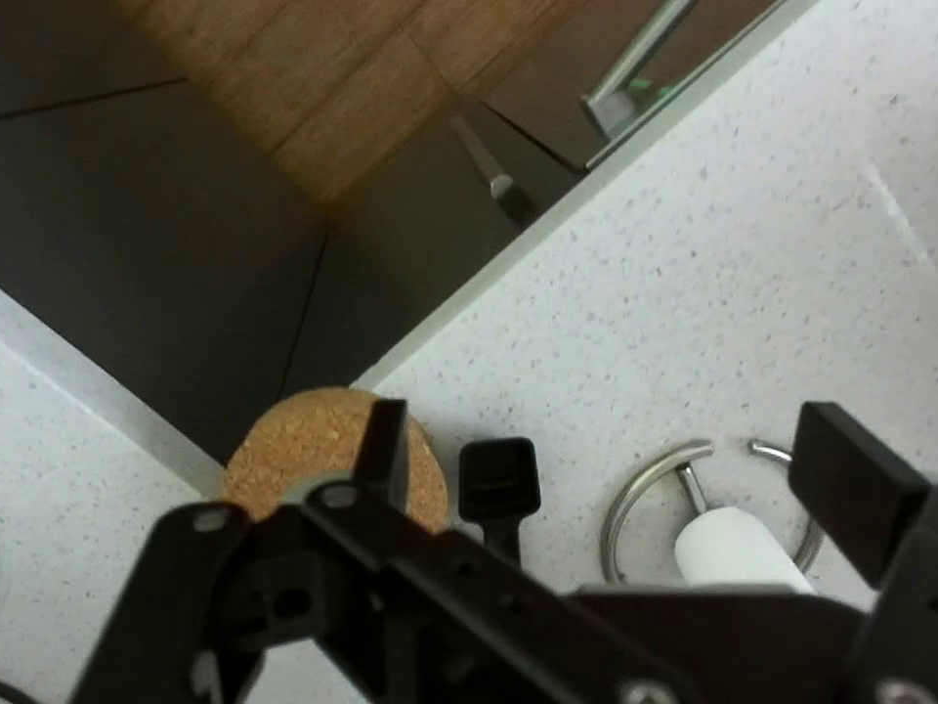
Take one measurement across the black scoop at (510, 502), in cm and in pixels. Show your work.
Physical span ~ 4.6 cm
Opposite edges: (457, 502), (540, 502)
Span in pixels = 540 - 457 = 83 px
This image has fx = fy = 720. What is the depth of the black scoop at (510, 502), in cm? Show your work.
Distance from the camera = focal length * physical span / span in pixels = 720 * 4.6 / 83 = 39.9 cm
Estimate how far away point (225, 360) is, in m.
0.540
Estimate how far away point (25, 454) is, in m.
0.371
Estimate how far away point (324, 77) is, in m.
1.195
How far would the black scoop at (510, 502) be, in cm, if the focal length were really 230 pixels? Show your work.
Distance from the camera = focal length * physical span / span in pixels = 230 * 4.6 / 83 = 12.7 cm
